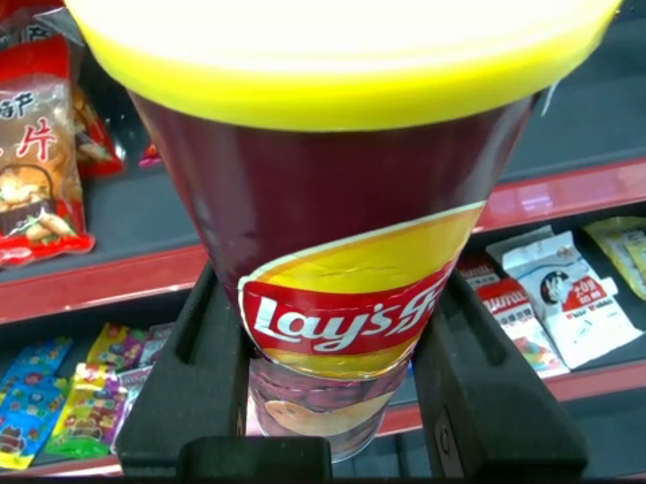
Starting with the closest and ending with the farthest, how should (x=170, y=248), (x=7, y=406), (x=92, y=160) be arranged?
(x=170, y=248), (x=92, y=160), (x=7, y=406)

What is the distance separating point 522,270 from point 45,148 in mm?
733

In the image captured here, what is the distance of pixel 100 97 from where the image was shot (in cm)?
57.1

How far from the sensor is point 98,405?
706 mm

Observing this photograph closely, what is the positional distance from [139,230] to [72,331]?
1.884 ft

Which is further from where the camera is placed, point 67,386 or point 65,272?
point 67,386

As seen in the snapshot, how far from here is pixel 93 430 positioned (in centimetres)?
67.7

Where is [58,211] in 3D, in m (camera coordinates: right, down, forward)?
(-0.250, -0.029, 0.397)

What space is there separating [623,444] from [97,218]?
1128 mm

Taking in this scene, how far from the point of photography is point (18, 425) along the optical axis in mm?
693

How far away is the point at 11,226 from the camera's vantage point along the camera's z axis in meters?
0.390

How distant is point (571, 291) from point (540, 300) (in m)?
0.053

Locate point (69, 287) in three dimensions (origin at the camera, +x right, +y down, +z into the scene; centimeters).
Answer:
(-23.3, 4.1, 38.5)

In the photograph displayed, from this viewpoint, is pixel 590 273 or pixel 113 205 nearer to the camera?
pixel 113 205

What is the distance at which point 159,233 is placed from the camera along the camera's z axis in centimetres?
40.2

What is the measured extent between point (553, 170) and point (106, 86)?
1.756 feet

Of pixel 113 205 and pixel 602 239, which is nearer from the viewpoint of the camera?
pixel 113 205

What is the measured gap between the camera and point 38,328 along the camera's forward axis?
2.772 feet

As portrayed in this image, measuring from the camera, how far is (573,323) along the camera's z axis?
727 millimetres

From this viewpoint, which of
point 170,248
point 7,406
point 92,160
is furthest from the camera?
point 7,406

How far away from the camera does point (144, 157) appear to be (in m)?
0.516

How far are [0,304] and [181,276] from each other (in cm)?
17.9

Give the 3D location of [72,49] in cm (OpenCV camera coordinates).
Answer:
(-29.0, -22.3, 48.8)
